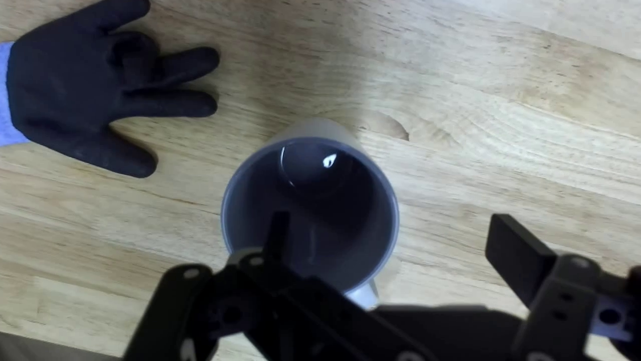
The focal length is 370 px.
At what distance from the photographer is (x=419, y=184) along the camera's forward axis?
30.0 cm

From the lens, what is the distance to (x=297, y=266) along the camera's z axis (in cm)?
20.6

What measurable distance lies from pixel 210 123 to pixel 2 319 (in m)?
0.280

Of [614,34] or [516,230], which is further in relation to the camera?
[614,34]

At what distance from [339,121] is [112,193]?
19.7cm

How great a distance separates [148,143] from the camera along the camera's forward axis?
291 mm

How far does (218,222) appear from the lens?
1.022ft

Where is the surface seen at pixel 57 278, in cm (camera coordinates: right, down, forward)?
(-23.7, 8.6, 33.0)

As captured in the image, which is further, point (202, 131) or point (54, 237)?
point (54, 237)

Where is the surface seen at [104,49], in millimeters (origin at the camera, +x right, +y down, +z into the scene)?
(-149, -91, 252)

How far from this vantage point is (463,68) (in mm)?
272

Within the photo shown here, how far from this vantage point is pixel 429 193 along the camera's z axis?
0.302m

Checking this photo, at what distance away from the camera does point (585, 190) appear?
30.0cm

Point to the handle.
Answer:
[364, 297]

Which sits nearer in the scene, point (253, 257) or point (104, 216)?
point (253, 257)

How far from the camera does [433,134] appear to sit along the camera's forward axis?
287mm

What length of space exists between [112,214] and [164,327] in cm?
26.3

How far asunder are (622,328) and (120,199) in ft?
1.069
